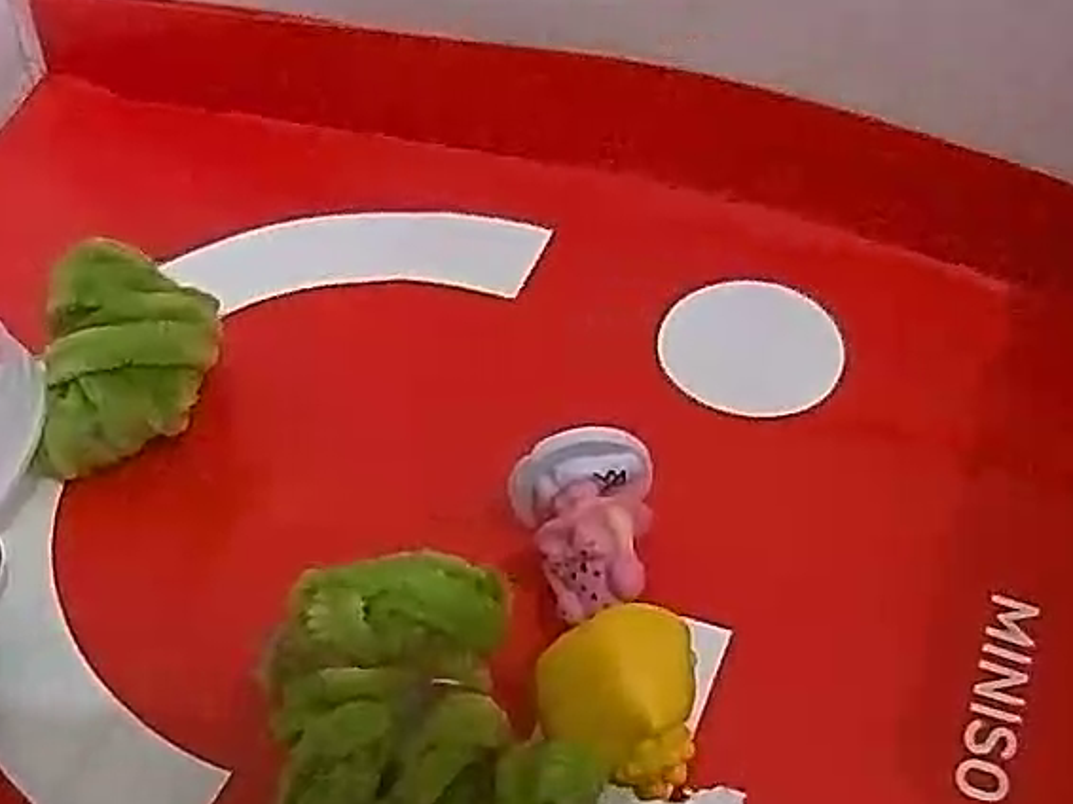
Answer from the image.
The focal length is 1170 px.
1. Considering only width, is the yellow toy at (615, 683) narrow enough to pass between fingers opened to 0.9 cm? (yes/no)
No
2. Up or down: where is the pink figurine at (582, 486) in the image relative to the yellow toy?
Up
